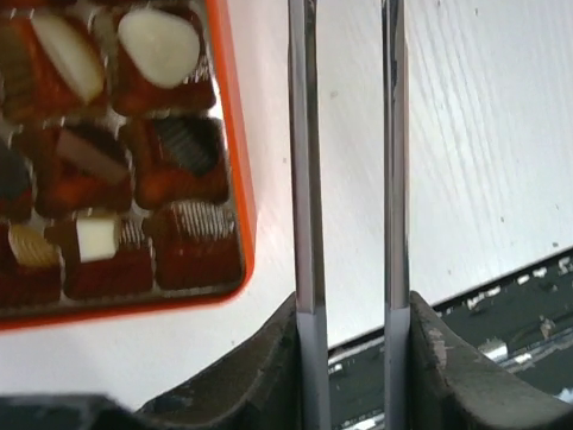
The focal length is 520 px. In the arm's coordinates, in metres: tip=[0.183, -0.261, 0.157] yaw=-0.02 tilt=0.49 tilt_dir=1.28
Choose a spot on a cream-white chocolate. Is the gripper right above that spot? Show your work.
Cream-white chocolate: at (159, 38)
Where the gripper would land: (318, 163)
Offset right in the image: about -0.067 m
Offset up in the image: about 0.067 m
Image right, in the arm's axes = (cos(yaw), sin(yaw)) = (cos(-0.02), sin(-0.02)) = (1.000, -0.020)
Image up, in the arm's axes = (-sin(yaw), cos(yaw)) = (0.020, 1.000)
Move = offset right * image right + offset up * image up = -0.067 * (1.000, -0.020) + 0.067 * (0.020, 1.000) = (-0.066, 0.068) m
Target = tip + move = (0.183, -0.261) + (-0.066, 0.068) = (0.117, -0.193) m
Distance to move = sqrt((-0.066)^2 + 0.068^2) = 0.095 m
Lined up (within 0.02 m)? 0.095 >= 0.02, so no
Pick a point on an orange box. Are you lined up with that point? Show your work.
Orange box: at (197, 231)
Where the gripper would land: (318, 163)
Offset right in the image: about -0.063 m
Offset up in the image: about -0.023 m
Image right, in the arm's axes = (cos(yaw), sin(yaw)) = (cos(-0.02), sin(-0.02)) = (1.000, -0.020)
Image up, in the arm's axes = (-sin(yaw), cos(yaw)) = (0.020, 1.000)
Move = offset right * image right + offset up * image up = -0.063 * (1.000, -0.020) + (-0.023) * (0.020, 1.000) = (-0.063, -0.022) m
Target = tip + move = (0.183, -0.261) + (-0.063, -0.022) = (0.120, -0.283) m
Distance to move = sqrt((-0.063)^2 + (-0.022)^2) = 0.067 m
Lined up (within 0.02 m)? 0.067 >= 0.02, so no
